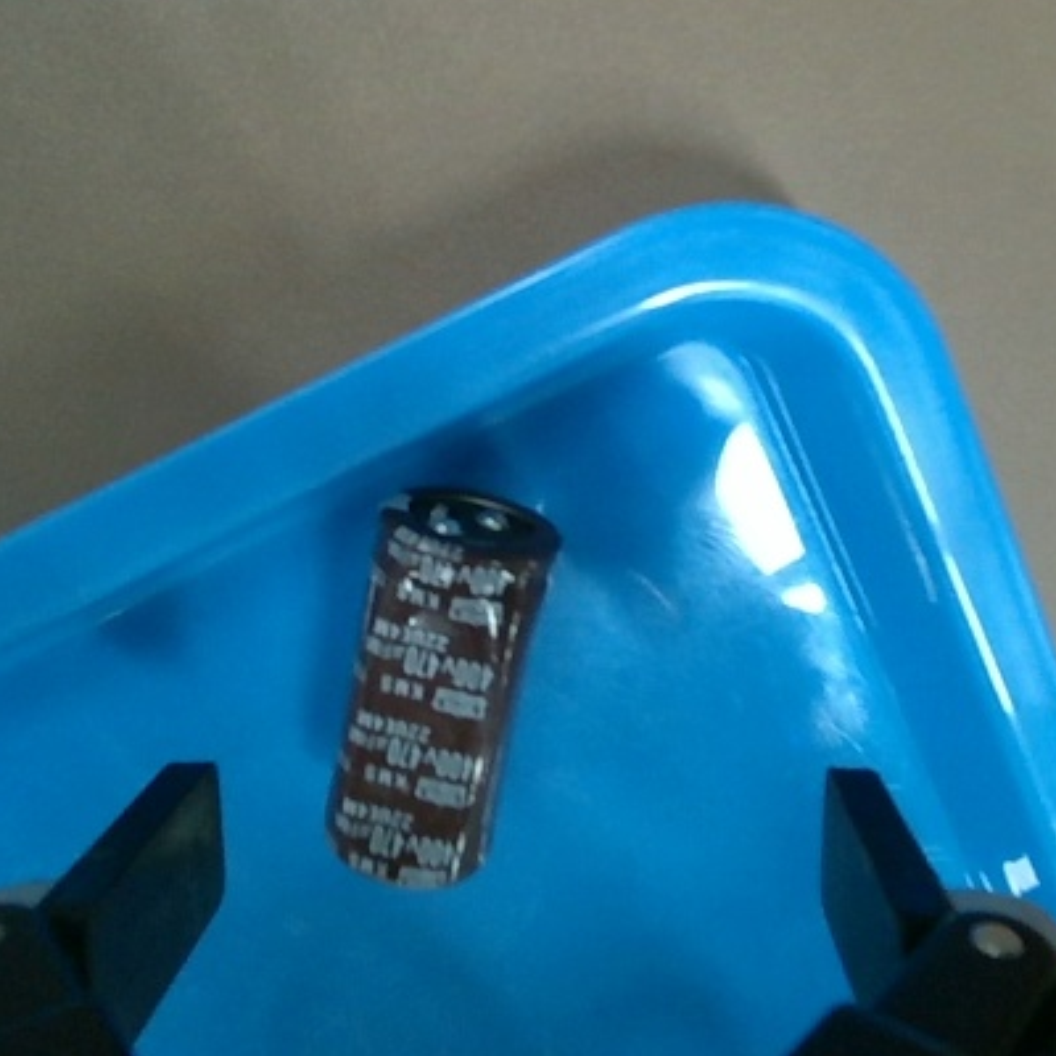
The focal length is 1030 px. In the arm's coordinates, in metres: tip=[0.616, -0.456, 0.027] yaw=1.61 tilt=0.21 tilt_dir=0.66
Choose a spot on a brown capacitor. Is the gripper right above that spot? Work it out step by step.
Brown capacitor: at (431, 693)
Spot straight below the gripper: (511, 724)
Error right in the picture ≈ -0.013 m
Error up in the picture ≈ 0.023 m
Picture right, in the arm's axes = (cos(yaw), sin(yaw)) = (cos(1.61), sin(1.61)) = (-0.039, 0.999)
Picture up, in the arm's axes = (-sin(yaw), cos(yaw)) = (-0.999, -0.039)
Move = error right × picture right + error up × picture up = -0.013 × (-0.039, 0.999) + 0.023 × (-0.999, -0.039) = (-0.022, -0.014) m
Goal = tip + move = (0.616, -0.456) + (-0.022, -0.014) = (0.594, -0.470) m
Length of the move = √((-0.022)² + (-0.014)²) = 0.026 m
Lined up (within 0.02 m)? 0.026 ≥ 0.02, so no
